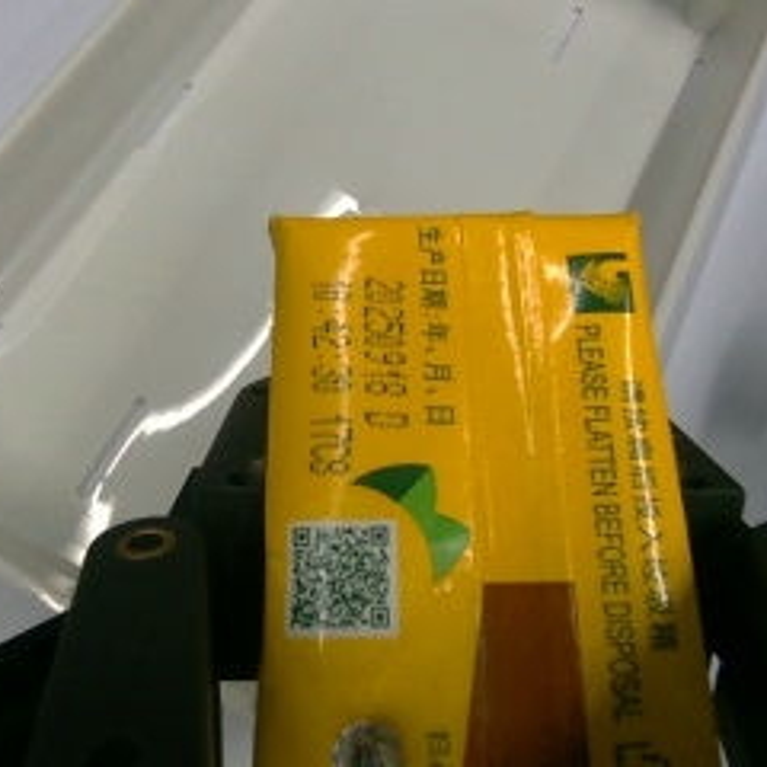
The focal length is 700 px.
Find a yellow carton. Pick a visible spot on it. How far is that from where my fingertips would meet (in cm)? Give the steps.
Where the fingertips would meet: at (433, 429), depth: about 11.4 cm
Yellow carton: at (464, 464), depth: about 7.2 cm
Ahead = object depth - fingertip depth = 7.2 - 11.4 = -4.2 cm
Right of the fingertips: about 0.0 cm
Down from the fingertips: about 0.1 cm
Straight-line distance = sqrt(ahead^2 + right^2 + down^2) = sqrt((-4.2)^2 + 0.0^2 + 0.1^2) = 4.2 cm
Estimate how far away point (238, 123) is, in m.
0.265
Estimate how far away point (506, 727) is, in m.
0.067
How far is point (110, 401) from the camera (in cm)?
22.6
